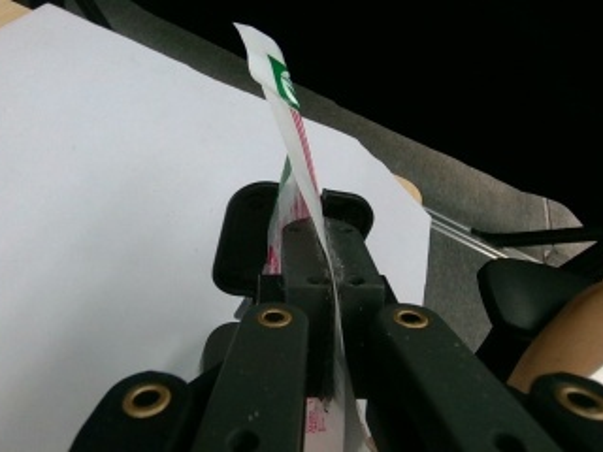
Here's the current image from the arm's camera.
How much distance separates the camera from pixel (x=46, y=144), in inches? ~13.6 inches.
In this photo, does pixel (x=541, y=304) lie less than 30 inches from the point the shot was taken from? Yes.
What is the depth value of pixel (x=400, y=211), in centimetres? ~44.0 centimetres.
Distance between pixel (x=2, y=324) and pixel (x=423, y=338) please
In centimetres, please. ~28.8 centimetres.
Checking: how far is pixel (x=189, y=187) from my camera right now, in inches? ~14.6 inches.
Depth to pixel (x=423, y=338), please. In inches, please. ~2.7 inches.
